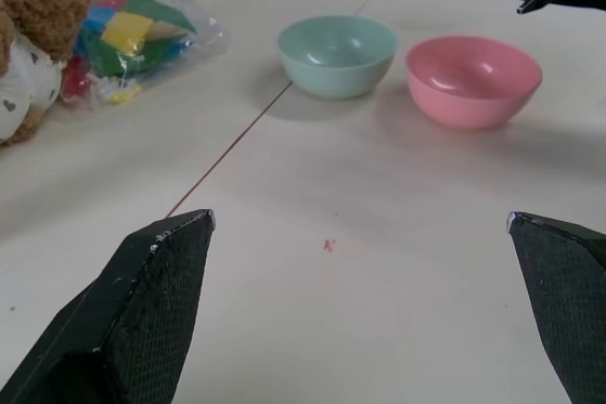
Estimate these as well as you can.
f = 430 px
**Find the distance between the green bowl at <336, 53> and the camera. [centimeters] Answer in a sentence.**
From where the picture was taken, the green bowl at <336, 53> is about 46.7 cm away.

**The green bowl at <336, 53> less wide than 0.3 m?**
Yes

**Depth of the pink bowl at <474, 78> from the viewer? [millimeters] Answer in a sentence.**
In camera coordinates, the pink bowl at <474, 78> has a depth of 436 mm.

